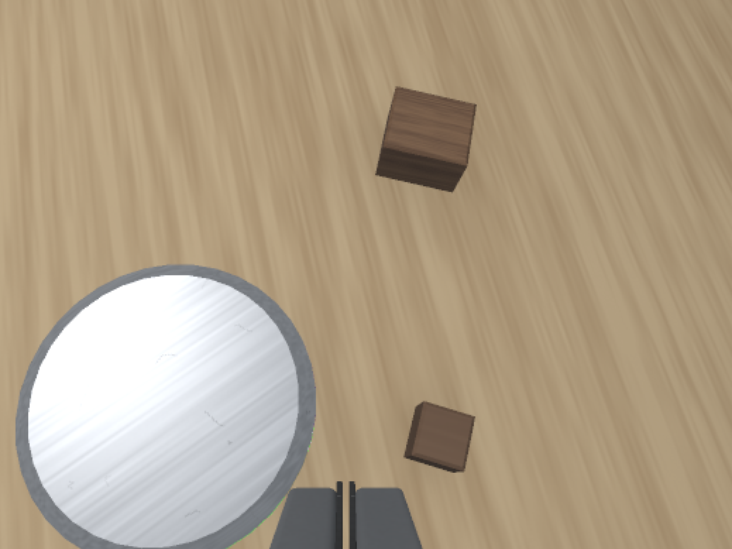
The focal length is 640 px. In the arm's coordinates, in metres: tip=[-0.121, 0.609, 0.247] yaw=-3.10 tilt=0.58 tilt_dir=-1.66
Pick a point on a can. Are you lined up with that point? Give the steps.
Can: at (165, 415)
Where the gripper would land: (308, 499)
Error right in the picture ≈ -0.035 m
Error up in the picture ≈ 0.019 m
Picture right, in the arm's axes = (cos(yaw), sin(yaw)) = (cos(-3.10), sin(-3.10)) = (-0.999, -0.042)
Picture up, in the arm's axes = (-sin(yaw), cos(yaw)) = (0.042, -0.999)
Move = error right × picture right + error up × picture up = -0.035 × (-0.999, -0.042) + 0.019 × (0.042, -0.999) = (0.036, -0.018) m
Target = tip + move = (-0.121, 0.609) + (0.036, -0.018) = (-0.085, 0.591) m
Distance to move = √(0.036² + (-0.018)²) = 0.040 m
Lined up (within 0.02 m)? 0.040 ≥ 0.02, so no
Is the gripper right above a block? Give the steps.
Block: at (439, 436)
Where the gripper would land: (308, 499)
Error right in the picture ≈ 0.048 m
Error up in the picture ≈ 0.022 m
Picture right, in the arm's axes = (cos(yaw), sin(yaw)) = (cos(-3.10), sin(-3.10)) = (-0.999, -0.042)
Picture up, in the arm's axes = (-sin(yaw), cos(yaw)) = (0.042, -0.999)
Move = error right × picture right + error up × picture up = 0.048 × (-0.999, -0.042) + 0.022 × (0.042, -0.999) = (-0.047, -0.024) m
Target = tip + move = (-0.121, 0.609) + (-0.047, -0.024) = (-0.168, 0.585) m
Distance to move = √((-0.047)² + (-0.024)²) = 0.053 m
Lined up (within 0.02 m)? 0.053 ≥ 0.02, so no
